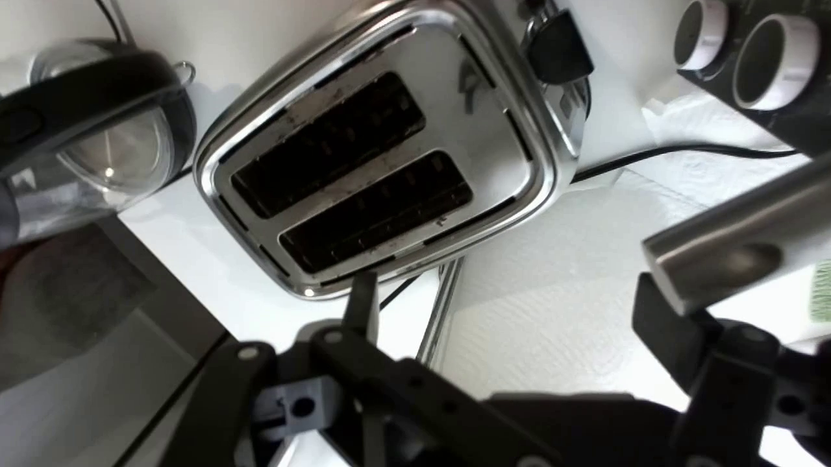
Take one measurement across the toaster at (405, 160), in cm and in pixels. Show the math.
Physical span ≈ 14.6 cm
Endpoints: (313, 37), (470, 247)
Span in pixels = √((470 - 313)² + (247 - 37)²) = 262 px
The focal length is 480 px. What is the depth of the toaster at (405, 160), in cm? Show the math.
Distance = focal length × physical span / span in pixels = 480 × 14.6 / 262 = 26.7 cm
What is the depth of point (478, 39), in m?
0.227
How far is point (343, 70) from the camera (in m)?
0.250
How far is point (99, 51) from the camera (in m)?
0.434
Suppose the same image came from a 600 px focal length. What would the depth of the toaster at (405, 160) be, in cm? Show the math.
Distance = focal length × physical span / span in pixels = 600 × 14.6 / 262 = 33.4 cm
